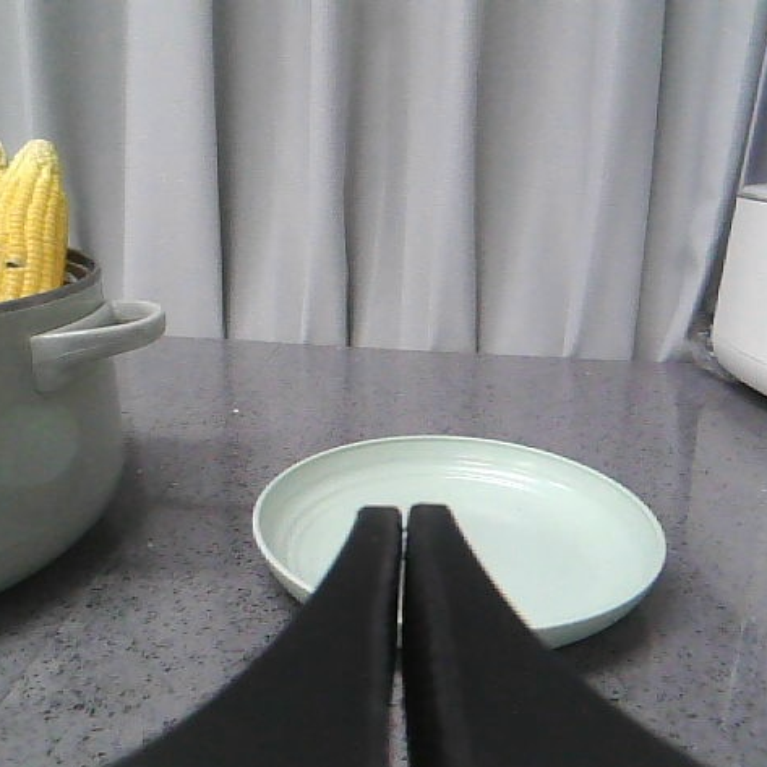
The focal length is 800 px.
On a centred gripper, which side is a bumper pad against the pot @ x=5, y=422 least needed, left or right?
right
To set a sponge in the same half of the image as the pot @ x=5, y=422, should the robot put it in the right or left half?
left
